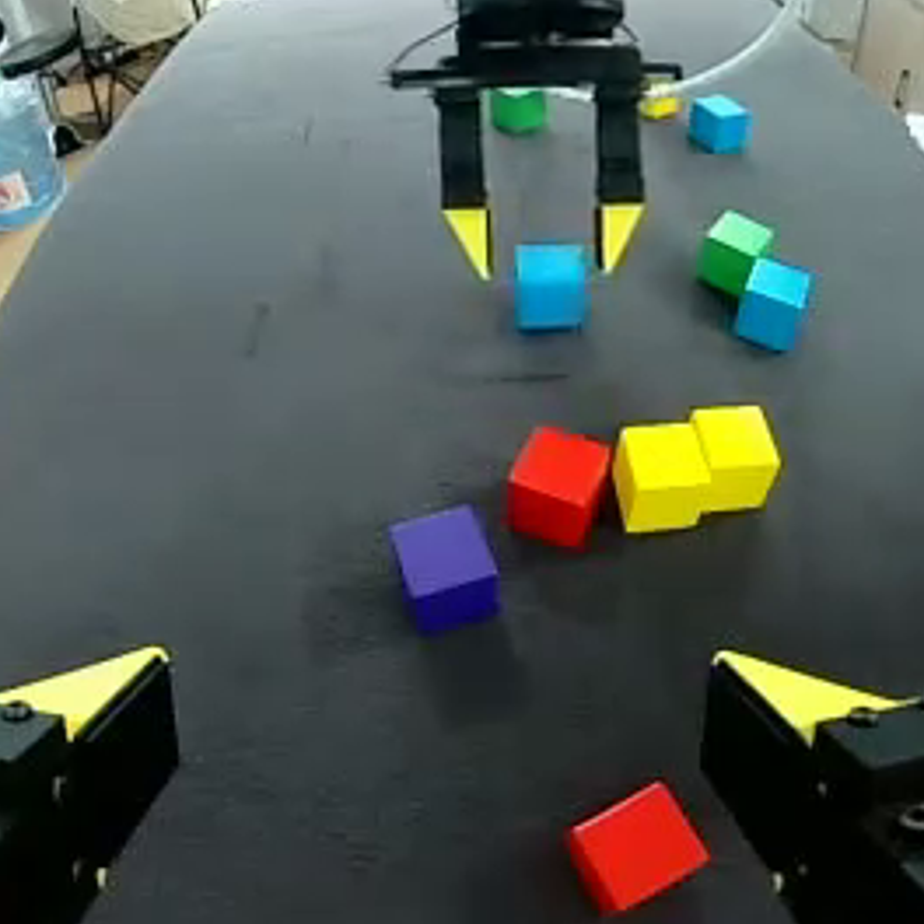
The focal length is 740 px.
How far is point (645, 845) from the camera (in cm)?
17.6
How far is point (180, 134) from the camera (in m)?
0.55
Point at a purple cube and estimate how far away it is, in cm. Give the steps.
Pixel: (446, 568)
Edge pixels: (432, 517), (462, 624)
Apparent size = √((462 − 432)² + (624 − 517)²) = 111 px
True size ≈ 4.0 cm
Distance = focal length × true size / apparent size = 740 × 4.0 / 111 = 26.7 cm
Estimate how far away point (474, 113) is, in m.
0.33
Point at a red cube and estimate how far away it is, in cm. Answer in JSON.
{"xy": [638, 848], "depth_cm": 17.5}
